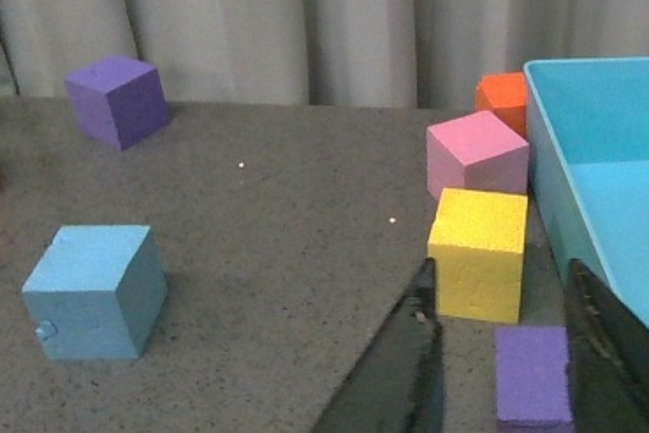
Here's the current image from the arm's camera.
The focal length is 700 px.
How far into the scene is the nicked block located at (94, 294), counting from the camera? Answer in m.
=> 0.399 m
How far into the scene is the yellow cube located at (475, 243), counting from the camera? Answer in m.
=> 0.429 m
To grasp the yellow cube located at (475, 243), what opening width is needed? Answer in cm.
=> 5.6 cm
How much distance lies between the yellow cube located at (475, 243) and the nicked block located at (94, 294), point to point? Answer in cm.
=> 22.4 cm
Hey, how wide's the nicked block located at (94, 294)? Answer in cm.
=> 8.7 cm
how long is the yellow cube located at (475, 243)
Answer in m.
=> 0.081 m
